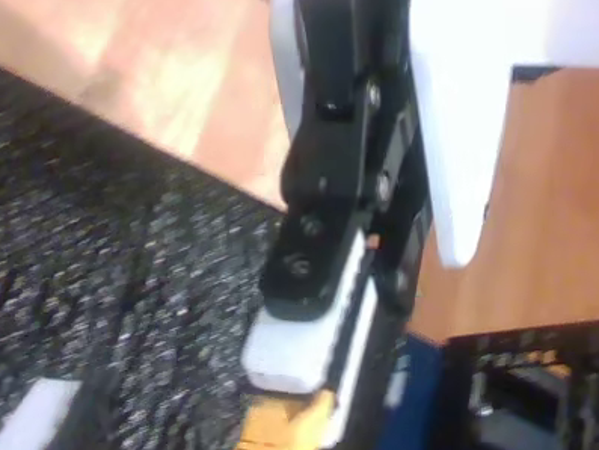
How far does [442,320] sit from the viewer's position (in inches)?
79.07

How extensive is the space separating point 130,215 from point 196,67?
0.663 ft

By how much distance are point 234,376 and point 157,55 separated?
0.255 meters

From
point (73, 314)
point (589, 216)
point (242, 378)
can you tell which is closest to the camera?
point (73, 314)

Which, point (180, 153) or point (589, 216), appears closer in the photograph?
point (180, 153)

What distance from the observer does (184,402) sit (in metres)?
0.535

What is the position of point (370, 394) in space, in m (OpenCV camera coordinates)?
(0.048, 0.114, 0.624)

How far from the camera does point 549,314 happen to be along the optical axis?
2.224 metres

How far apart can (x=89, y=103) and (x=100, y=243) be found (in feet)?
0.523

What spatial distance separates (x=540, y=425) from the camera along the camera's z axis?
71.9 cm

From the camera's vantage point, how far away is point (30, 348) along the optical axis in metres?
0.491

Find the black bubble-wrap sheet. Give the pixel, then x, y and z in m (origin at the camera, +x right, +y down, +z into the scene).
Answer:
(15, 313), at (-0.144, 0.044, 0.487)

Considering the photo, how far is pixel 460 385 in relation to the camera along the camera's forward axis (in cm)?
70.3

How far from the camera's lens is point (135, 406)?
519 millimetres

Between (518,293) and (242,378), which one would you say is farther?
(518,293)

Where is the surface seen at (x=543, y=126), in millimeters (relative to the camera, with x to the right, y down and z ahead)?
(631, -255, 2330)

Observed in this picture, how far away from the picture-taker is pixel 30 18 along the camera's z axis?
0.626 m
